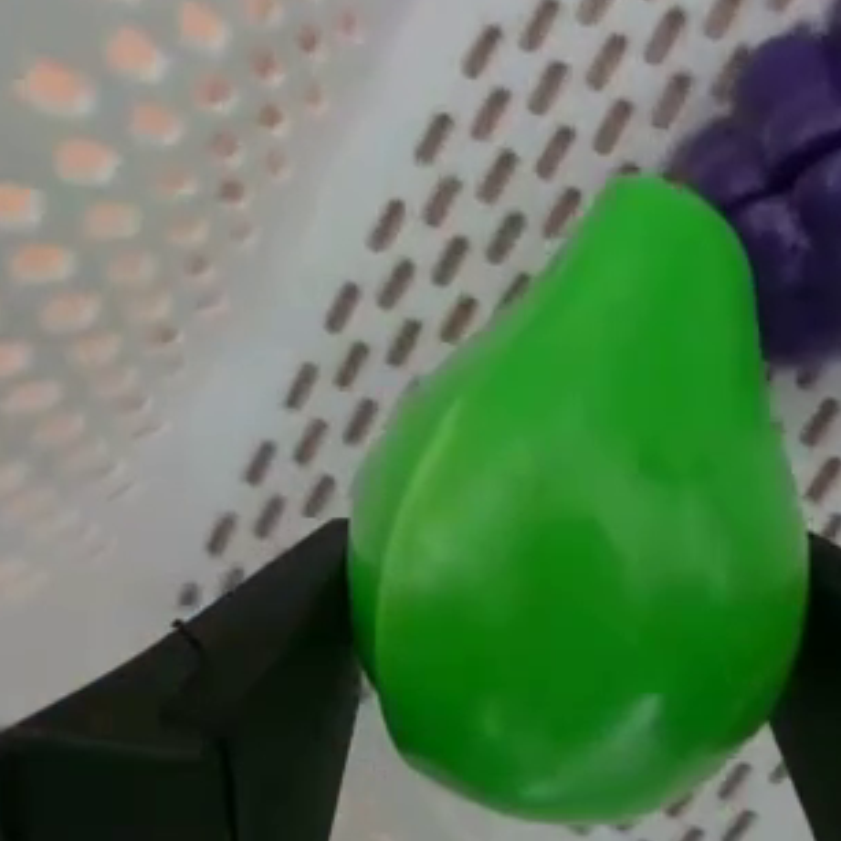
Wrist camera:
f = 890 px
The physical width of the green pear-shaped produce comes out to 4.1 cm.
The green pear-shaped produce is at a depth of 7.3 cm.
